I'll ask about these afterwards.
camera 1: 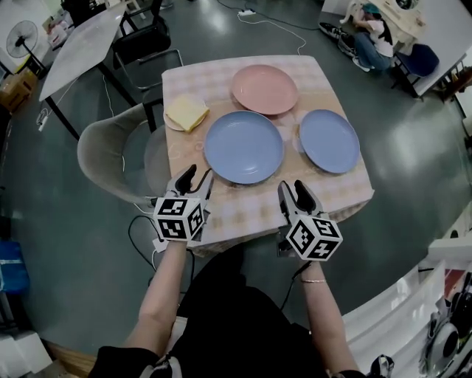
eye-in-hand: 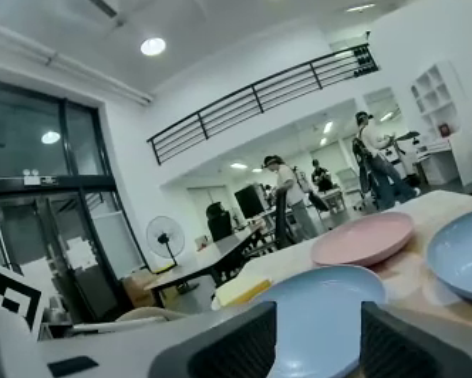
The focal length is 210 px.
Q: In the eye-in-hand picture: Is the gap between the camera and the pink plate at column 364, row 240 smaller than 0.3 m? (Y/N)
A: N
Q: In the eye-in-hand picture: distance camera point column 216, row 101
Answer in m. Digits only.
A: 5.26
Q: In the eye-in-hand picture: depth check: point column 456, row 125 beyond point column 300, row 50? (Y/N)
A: N
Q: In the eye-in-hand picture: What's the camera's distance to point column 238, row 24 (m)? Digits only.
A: 4.95
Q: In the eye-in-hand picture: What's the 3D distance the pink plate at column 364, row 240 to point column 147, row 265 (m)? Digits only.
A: 5.04
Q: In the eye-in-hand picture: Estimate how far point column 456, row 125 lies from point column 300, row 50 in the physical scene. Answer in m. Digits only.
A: 3.98
